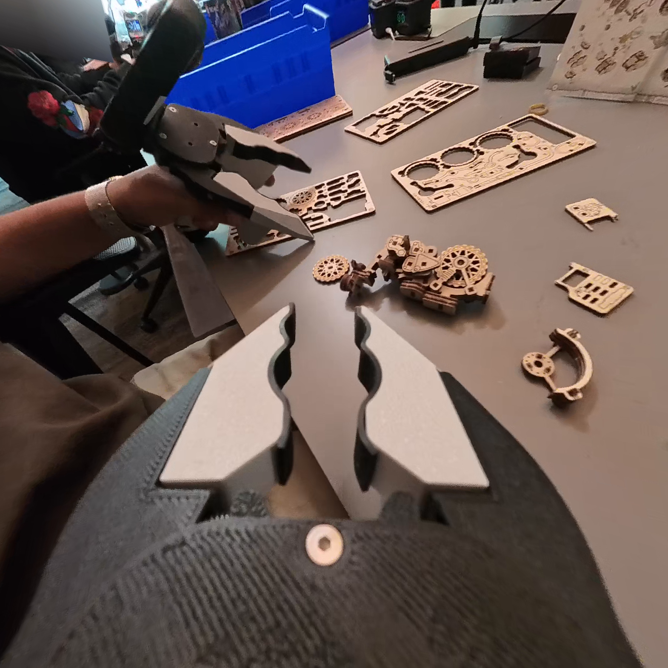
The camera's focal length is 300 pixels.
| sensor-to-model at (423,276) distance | 215 mm |
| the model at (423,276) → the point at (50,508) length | 271 mm |
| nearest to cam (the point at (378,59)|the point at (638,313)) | the point at (638,313) |
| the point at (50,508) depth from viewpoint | 171 mm |
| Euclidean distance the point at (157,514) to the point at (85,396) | 269 mm |
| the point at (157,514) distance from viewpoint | 57 mm |
